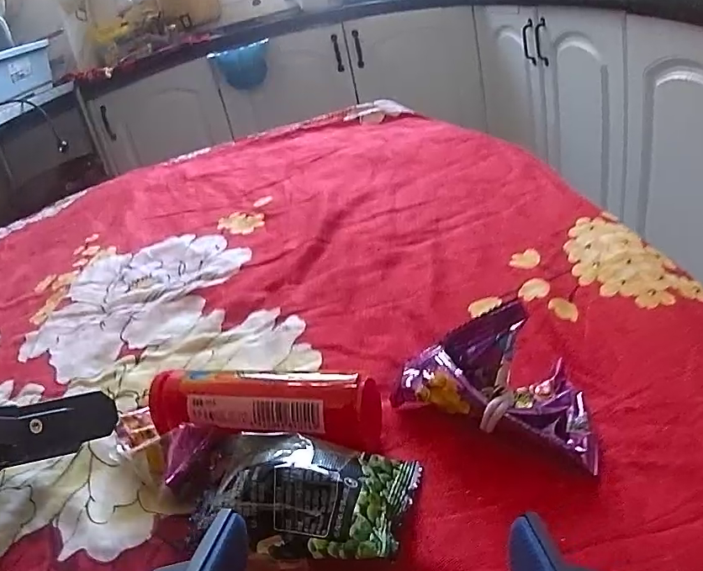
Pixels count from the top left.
Can you estimate how far the red tube at 266,407 is from the black-and-green snack bag at 325,494, in inches? Answer: 1.7 in.
Can you estimate how far the red floral counter at 383,220 is from the point at 535,279, in inches? Answer: 4.9 in.
Can you estimate how far the point at 538,5 is from the purple wrapper at 497,384, in inches? Answer: 48.6 in.
Can you estimate how far the point at 580,71 is from the point at 120,12, in inches? Answer: 64.1 in.
Can you estimate how far the point at 546,335 is from the point at 177,97, in inches? Answer: 62.5 in.
The point at 97,274 or the point at 120,12, which one's closer? Answer: The point at 97,274.
Which one is less deep in the scene, the black-and-green snack bag at 325,494 or the purple wrapper at 497,384? Answer: The black-and-green snack bag.
